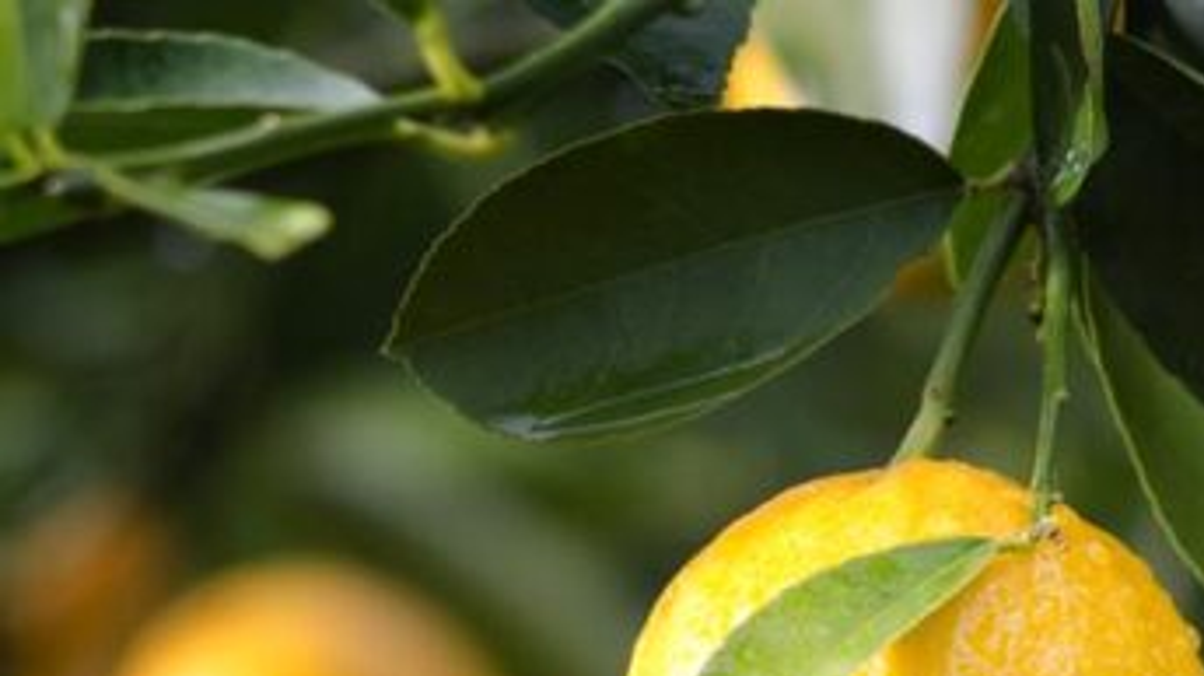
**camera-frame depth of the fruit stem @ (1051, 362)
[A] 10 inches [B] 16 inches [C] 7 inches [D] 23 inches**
[D]

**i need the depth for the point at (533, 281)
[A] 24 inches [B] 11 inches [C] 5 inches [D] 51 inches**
[A]

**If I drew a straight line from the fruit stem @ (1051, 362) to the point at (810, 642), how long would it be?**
2 inches

